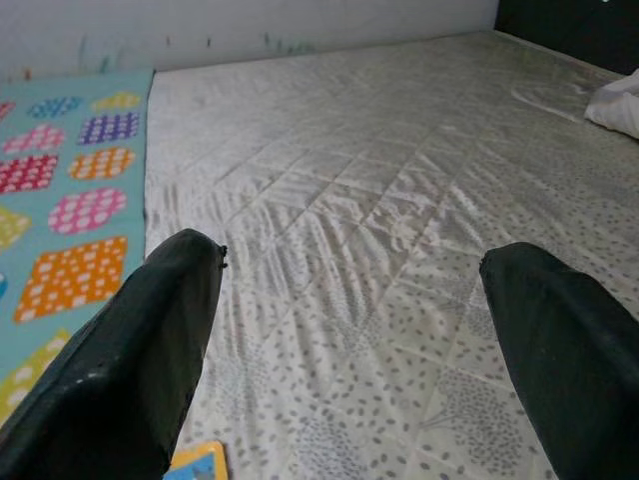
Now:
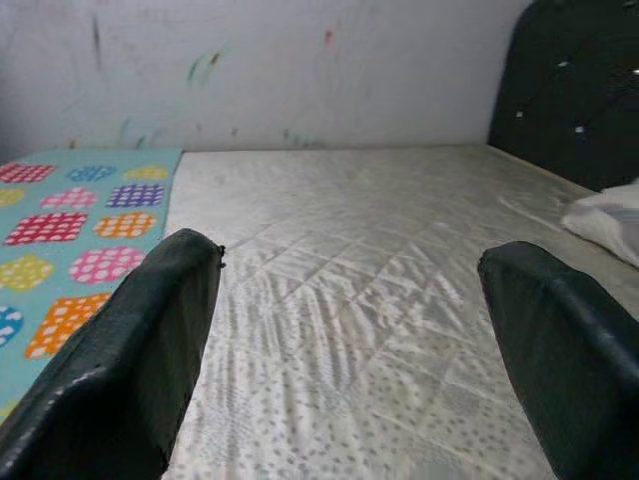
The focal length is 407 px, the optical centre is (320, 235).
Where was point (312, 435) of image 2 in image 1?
[333, 377]
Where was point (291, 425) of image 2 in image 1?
[309, 369]
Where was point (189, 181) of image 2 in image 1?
[165, 106]
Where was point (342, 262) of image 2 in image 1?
[346, 182]
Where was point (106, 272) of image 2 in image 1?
[88, 219]
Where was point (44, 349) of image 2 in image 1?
[33, 312]
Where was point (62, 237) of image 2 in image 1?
[34, 184]
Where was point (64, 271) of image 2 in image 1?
[42, 223]
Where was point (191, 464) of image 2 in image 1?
[208, 420]
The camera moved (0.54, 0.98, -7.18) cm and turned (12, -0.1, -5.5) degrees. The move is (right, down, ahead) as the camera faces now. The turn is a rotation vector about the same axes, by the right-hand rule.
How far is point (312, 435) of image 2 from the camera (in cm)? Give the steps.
Same point in image 1: (333, 377)
Lens distortion: small
With the camera's turn undone = (333, 377) rotated by (-12, 0.1, 5.5) degrees = (316, 482)
Shift in y = 482 - 435 = 47 px
Pixels from centre = 482 - 235 = 247 px
Depth = (focal length · move down - pixels from centre · move ahead) / shift = (407 · 0.98 - 247 · (-7.18)) / 47 = (398.86 - (-1773.46)) / 47 = 2172.32 / 47 = 46.2 cm
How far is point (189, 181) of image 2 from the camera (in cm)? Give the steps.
Same point in image 1: (165, 106)
Lens distortion: small
With the camera's turn undone = (165, 106) rotated by (-12, 0.1, 5.5) degrees = (181, 182)
Shift in x = 181 - 189 = -8 px, too small to triangulate
Estimated depth ≈ 114.6 cm
